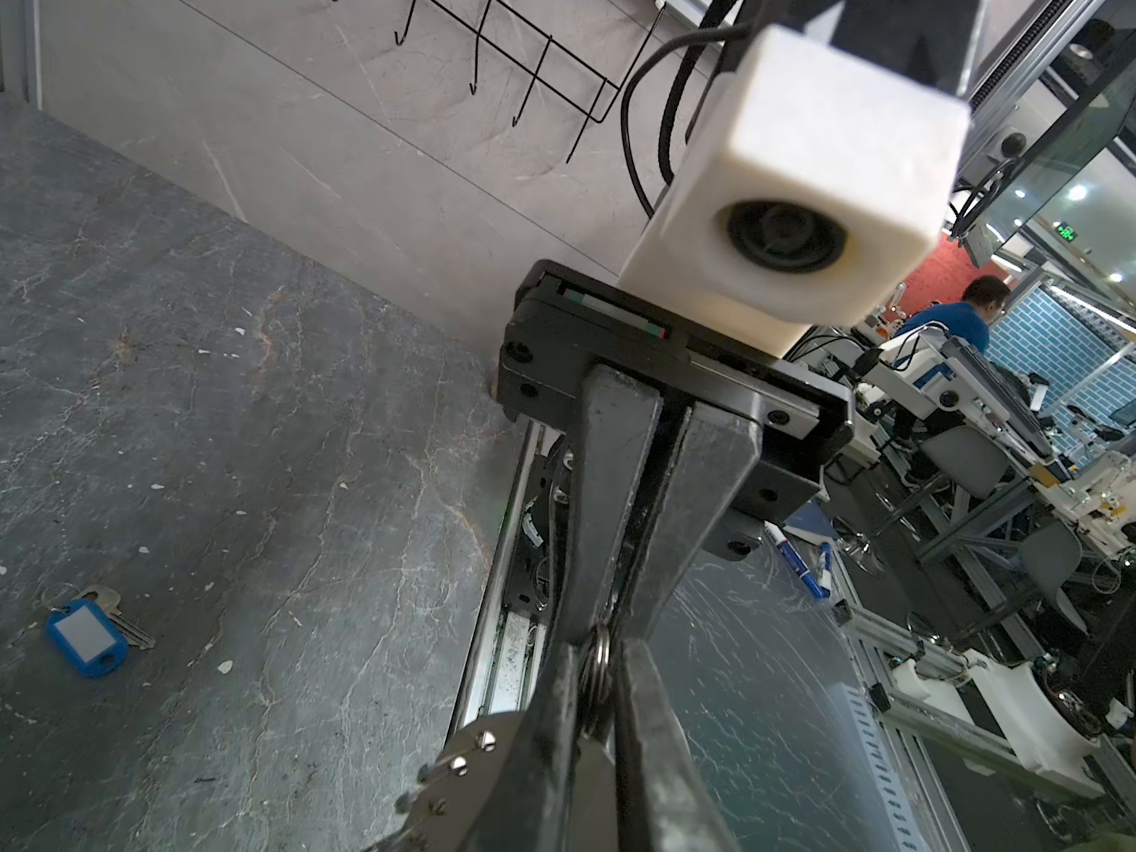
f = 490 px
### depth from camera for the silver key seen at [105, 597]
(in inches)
Around 11.9 in.

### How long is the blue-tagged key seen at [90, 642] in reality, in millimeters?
Around 48 mm.

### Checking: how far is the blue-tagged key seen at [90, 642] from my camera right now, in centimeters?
Around 28.1 cm.

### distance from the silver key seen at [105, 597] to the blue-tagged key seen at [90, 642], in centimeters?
Around 2.9 cm.

